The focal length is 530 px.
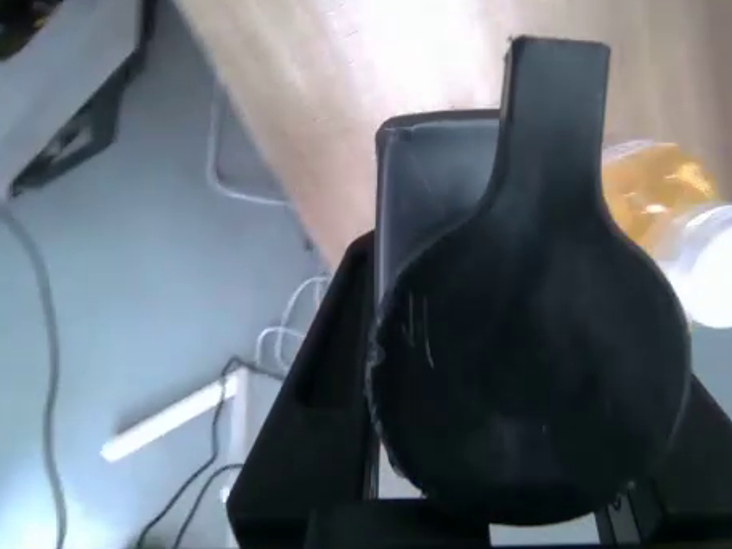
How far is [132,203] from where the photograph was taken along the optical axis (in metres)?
1.019

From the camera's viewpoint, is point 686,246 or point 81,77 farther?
point 81,77

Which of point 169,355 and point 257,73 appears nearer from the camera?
point 257,73

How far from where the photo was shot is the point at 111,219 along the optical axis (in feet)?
3.354

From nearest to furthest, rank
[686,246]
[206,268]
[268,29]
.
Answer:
1. [686,246]
2. [268,29]
3. [206,268]

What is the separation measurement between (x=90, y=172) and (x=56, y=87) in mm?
156

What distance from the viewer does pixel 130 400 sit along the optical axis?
3.787 feet

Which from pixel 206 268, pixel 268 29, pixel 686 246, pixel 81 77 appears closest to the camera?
pixel 686 246

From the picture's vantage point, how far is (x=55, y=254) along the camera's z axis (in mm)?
1024

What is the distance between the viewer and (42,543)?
1221 millimetres

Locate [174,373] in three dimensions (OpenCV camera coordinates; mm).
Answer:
(-400, 209, 1156)

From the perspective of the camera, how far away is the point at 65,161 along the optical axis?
96.2 centimetres

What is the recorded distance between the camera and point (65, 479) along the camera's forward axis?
3.887ft

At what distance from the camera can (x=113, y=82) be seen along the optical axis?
0.939 metres

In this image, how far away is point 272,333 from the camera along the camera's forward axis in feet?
3.858

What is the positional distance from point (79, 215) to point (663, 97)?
3.238ft

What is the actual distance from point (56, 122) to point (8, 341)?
443mm

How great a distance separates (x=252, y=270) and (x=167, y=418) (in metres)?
0.370

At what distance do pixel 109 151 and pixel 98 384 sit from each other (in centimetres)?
47.5

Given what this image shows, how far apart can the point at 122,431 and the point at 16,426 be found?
0.191 meters

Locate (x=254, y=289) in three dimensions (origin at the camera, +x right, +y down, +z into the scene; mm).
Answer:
(-229, 32, 1130)

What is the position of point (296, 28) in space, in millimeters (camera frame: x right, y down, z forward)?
(-34, -124, 268)

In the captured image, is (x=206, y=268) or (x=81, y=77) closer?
(x=81, y=77)
